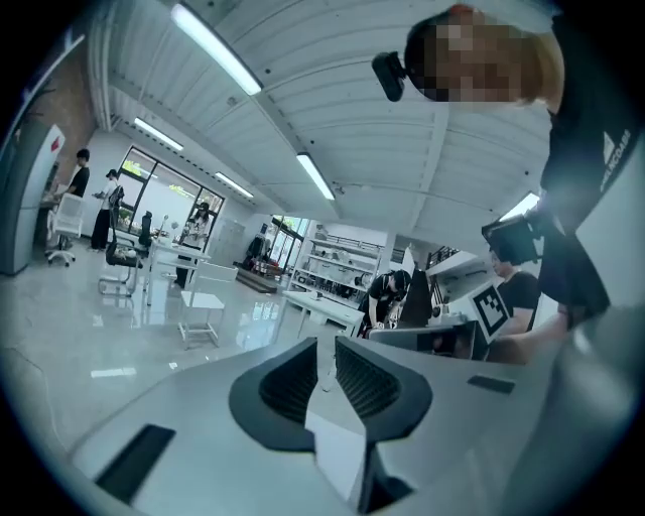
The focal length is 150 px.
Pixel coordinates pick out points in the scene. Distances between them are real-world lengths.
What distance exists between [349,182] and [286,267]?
333.5 cm

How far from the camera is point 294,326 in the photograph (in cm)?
254.2

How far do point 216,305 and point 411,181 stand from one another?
3086 mm

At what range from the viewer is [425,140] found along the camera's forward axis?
1.317 m

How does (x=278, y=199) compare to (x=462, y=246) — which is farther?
(x=278, y=199)

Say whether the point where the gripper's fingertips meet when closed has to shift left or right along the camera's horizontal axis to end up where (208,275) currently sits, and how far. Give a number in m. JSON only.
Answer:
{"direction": "left", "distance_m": 0.984}

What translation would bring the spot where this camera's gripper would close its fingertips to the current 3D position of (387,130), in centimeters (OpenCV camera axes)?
(73.3, -158.7, 129.7)

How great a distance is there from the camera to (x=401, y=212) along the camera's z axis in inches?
119.67

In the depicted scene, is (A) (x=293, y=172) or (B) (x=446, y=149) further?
(A) (x=293, y=172)

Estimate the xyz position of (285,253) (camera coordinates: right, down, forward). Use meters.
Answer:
(-1.295, -0.206, 4.940)

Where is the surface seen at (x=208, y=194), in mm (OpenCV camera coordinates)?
(-3698, -2087, 3914)

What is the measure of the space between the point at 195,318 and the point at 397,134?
334.6 cm

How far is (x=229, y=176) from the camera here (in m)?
3.348

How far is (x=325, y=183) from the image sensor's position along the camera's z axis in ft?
7.912

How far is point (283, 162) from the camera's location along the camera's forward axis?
258.8 cm

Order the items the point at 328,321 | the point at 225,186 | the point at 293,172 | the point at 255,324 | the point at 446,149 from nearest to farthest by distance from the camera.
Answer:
the point at 446,149
the point at 255,324
the point at 293,172
the point at 328,321
the point at 225,186

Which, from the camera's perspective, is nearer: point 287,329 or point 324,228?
point 287,329

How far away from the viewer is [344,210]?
3.873 m

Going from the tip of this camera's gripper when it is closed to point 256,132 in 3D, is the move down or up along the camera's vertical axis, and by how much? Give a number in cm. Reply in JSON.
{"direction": "up", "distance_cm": 210.2}

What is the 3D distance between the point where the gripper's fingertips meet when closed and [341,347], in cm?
1.5

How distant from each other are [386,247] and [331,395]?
3.326 meters

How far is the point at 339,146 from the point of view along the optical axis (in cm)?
190.8

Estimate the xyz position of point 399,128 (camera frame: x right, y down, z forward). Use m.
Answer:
(0.856, -1.509, 1.319)

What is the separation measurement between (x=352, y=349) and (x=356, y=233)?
479.6 centimetres

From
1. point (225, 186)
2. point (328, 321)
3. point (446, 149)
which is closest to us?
point (446, 149)

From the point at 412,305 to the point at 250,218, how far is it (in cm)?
652.7

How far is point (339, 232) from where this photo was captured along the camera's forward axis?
4.846 m
